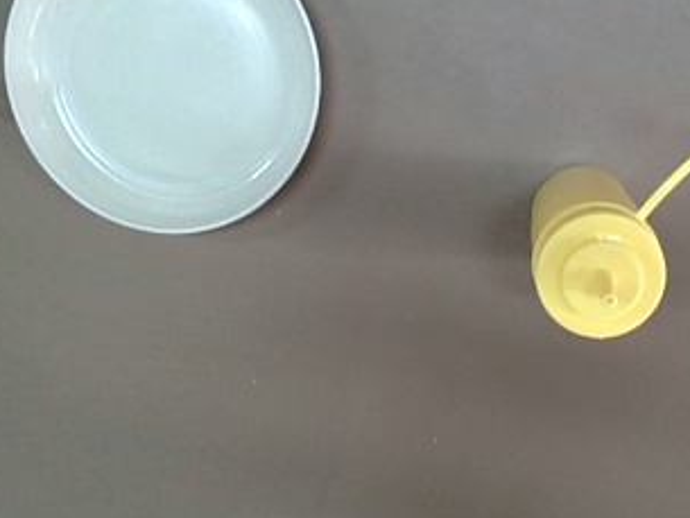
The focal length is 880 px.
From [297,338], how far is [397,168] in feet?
0.449

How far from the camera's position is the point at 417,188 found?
22.53 inches

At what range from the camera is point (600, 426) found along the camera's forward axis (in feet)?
1.924

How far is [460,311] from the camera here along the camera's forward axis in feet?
1.924

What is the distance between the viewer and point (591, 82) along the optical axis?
21.01 inches

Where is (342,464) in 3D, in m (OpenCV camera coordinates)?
(0.000, 0.145, 0.631)

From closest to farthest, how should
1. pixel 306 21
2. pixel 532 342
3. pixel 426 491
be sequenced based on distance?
pixel 306 21, pixel 532 342, pixel 426 491

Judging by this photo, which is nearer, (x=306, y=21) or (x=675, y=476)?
(x=306, y=21)

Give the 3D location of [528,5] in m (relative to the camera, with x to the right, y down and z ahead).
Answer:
(0.114, -0.158, 0.531)

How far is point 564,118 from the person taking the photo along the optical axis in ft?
1.780

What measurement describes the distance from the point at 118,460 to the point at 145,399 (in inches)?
2.08

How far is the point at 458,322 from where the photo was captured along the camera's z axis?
58.9cm

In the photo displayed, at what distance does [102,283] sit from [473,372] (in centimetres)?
26.0

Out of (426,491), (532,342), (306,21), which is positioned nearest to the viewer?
(306,21)

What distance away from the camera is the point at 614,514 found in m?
0.600

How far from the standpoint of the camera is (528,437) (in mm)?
599

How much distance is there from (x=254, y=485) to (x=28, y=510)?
171 mm

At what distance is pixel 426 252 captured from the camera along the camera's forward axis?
0.581 metres

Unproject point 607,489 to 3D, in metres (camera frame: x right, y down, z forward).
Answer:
(0.184, 0.162, 0.596)

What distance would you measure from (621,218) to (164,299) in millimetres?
344

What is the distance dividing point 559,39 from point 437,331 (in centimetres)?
20.9

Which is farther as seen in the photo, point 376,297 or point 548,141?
point 376,297

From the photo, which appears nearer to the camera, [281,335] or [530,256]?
[530,256]
